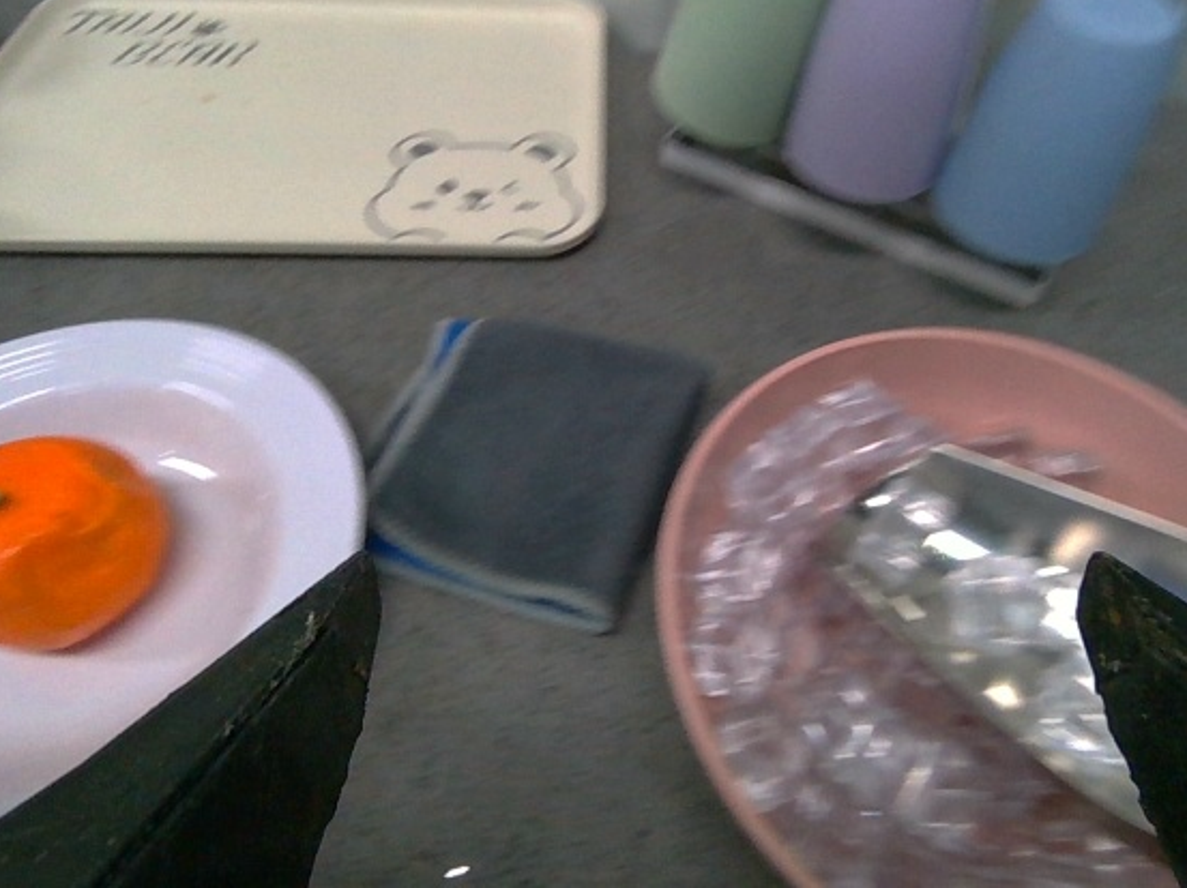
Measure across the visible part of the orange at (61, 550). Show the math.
Physical size ≈ 7.3 cm
Endpoints: (61, 438), (61, 648)
Apparent size = 648 − 438 = 210 px
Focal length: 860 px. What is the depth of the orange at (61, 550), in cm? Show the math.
Depth = focal length × physical size / apparent size = 860 × 7.3 / 210 = 29.9 cm
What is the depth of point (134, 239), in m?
0.443
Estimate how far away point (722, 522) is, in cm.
27.7
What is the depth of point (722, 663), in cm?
25.9
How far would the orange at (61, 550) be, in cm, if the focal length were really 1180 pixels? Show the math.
Depth = focal length × physical size / apparent size = 1180 × 7.3 / 210 = 41.0 cm
